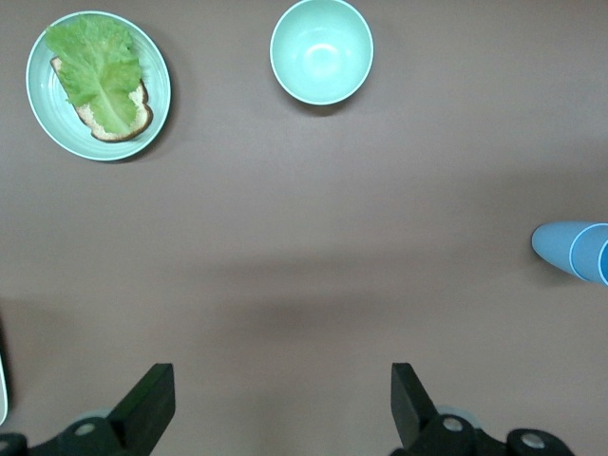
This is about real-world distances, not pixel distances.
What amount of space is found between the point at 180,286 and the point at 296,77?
0.36m

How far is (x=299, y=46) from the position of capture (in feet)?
1.69

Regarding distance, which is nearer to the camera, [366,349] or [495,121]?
[495,121]

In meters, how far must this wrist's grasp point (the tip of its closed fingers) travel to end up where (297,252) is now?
0.41

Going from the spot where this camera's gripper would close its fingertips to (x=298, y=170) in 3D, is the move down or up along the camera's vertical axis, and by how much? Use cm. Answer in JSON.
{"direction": "up", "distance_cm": 15.5}

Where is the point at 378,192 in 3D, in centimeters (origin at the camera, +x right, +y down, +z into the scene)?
(10.9, -6.0, 56.0)

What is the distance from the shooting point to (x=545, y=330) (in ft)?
1.95

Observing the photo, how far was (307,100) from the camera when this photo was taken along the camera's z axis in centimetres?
49.8

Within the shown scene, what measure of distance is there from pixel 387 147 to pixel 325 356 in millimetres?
345

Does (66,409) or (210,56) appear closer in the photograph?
(210,56)

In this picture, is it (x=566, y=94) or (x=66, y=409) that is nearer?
(x=566, y=94)

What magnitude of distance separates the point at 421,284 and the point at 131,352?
0.48 m

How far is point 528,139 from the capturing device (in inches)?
21.60

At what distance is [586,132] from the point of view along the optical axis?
547mm

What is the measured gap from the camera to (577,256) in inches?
18.29

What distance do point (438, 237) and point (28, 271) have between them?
0.65 meters

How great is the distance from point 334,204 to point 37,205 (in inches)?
17.99

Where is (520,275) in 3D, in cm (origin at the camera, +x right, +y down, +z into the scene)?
(33.8, 7.0, 58.1)

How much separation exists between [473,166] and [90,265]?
612mm

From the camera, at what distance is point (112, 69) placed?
0.50m

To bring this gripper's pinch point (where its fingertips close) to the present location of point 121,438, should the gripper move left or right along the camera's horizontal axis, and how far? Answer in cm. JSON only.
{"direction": "left", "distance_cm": 4.6}

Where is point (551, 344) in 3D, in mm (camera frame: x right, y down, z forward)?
(401, 184, 598)

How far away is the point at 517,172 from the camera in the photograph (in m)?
0.56

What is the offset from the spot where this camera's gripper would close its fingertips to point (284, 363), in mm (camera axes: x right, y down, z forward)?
(-26, 152, 437)

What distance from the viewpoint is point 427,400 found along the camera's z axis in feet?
0.39
